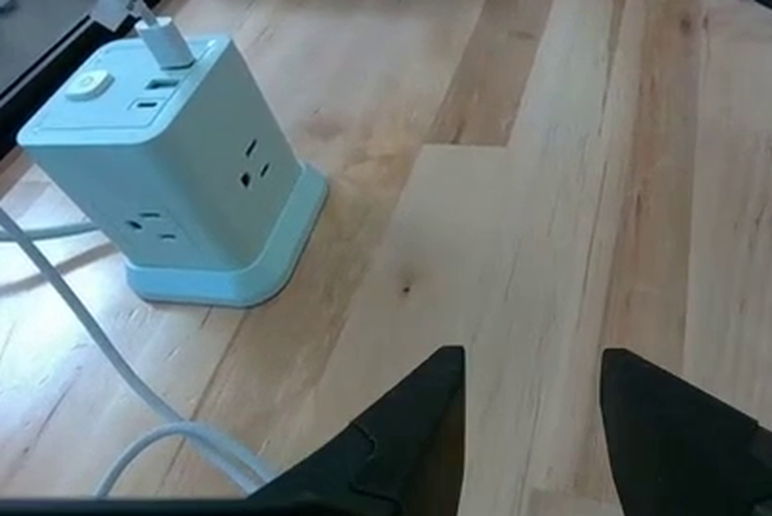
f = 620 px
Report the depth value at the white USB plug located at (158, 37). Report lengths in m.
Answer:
0.223 m.
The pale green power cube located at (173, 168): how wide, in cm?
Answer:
8.4 cm.
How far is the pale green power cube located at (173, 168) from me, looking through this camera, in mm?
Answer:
219 mm.
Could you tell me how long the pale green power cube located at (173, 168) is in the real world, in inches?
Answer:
4.7 in.
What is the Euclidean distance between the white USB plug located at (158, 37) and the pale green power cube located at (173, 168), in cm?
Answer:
4.9 cm.
